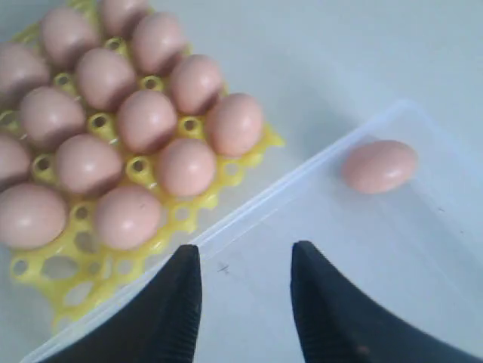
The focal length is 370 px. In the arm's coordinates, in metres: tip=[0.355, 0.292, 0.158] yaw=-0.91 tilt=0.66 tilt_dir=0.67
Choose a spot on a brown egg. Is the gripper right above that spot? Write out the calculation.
Brown egg: at (34, 213)
Where the gripper would land: (238, 277)
Error right in the image ≈ -0.133 m
Error up in the image ≈ 0.038 m
Image right, in the arm's axes = (cos(yaw), sin(yaw)) = (cos(-0.91), sin(-0.91)) = (0.614, -0.790)
Image up, in the arm's axes = (-sin(yaw), cos(yaw)) = (0.790, 0.614)
Move = error right · image right + error up · image up = -0.133 · (0.614, -0.790) + 0.038 · (0.790, 0.614) = (-0.052, 0.128) m
Goal = tip + move = (0.355, 0.292) + (-0.052, 0.128) = (0.303, 0.420) m
Length of the move = √((-0.052)² + 0.128²) = 0.138 m
Lined up (within 0.02 m)? 0.138 ≥ 0.02, so no
